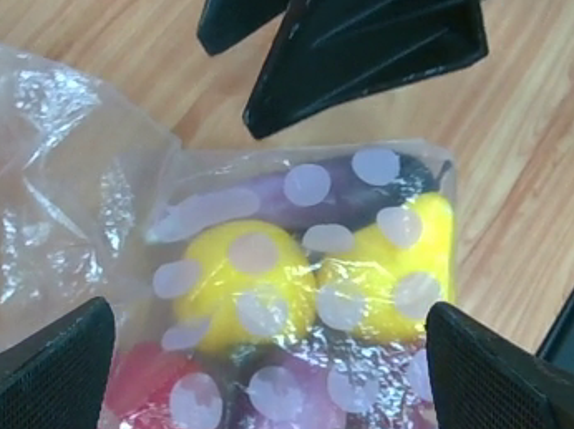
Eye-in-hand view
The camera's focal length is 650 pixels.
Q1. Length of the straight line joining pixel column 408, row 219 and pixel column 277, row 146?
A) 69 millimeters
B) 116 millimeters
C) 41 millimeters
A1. B)

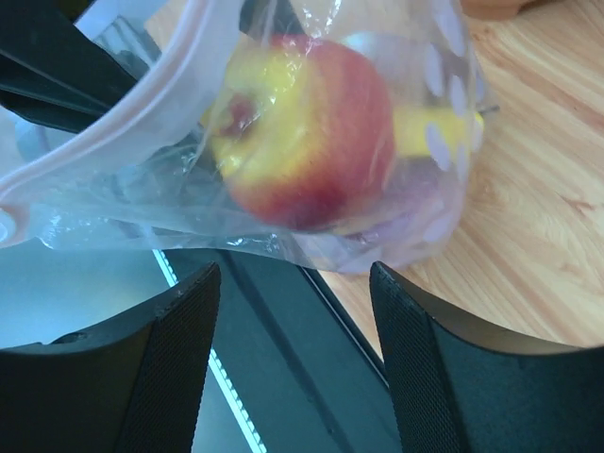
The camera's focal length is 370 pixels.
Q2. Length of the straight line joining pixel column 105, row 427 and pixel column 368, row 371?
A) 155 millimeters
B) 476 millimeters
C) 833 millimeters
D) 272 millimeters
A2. D)

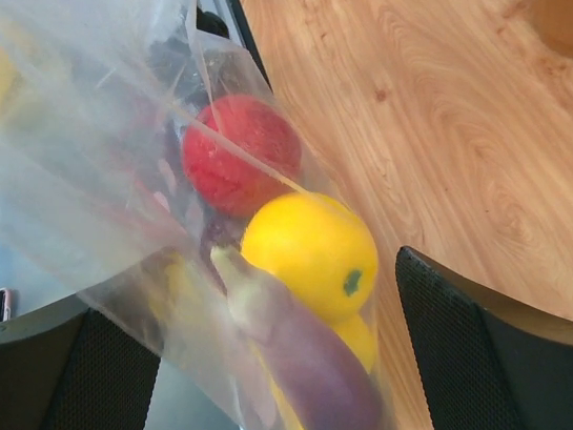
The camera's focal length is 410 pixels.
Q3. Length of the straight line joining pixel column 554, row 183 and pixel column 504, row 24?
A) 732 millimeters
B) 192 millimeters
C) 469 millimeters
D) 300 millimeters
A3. B)

